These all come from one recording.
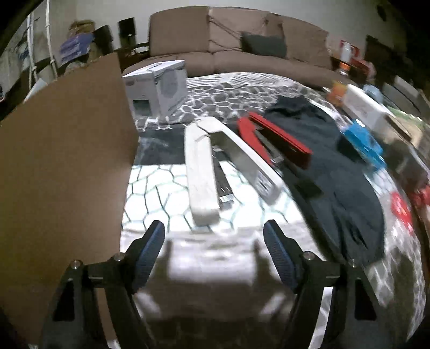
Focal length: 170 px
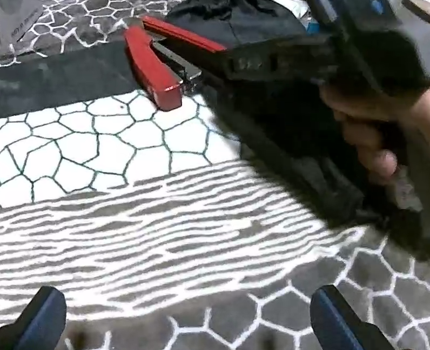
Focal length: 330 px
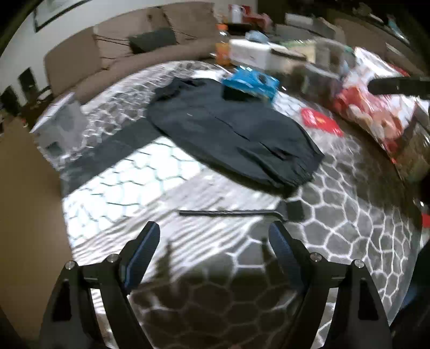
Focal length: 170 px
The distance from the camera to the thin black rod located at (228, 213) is 16 cm.
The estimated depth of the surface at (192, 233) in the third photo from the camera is 15 cm.
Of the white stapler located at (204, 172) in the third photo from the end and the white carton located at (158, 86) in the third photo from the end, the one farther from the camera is the white carton.
